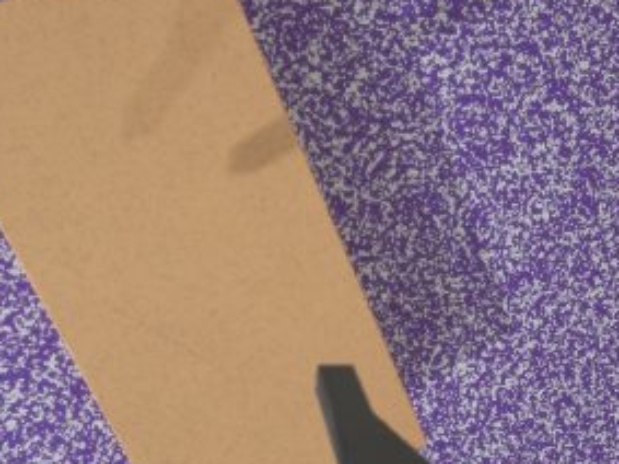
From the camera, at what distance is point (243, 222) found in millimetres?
187

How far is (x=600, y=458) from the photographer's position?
0.933 ft

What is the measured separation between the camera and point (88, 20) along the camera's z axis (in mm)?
166

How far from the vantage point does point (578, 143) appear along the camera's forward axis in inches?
10.29

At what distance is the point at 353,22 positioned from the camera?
0.225 metres

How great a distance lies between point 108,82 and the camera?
0.170 metres

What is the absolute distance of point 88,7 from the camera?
16.6 cm

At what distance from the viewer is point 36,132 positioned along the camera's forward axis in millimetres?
165

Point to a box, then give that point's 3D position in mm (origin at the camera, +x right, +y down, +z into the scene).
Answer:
(167,224), at (-42, -2, 180)
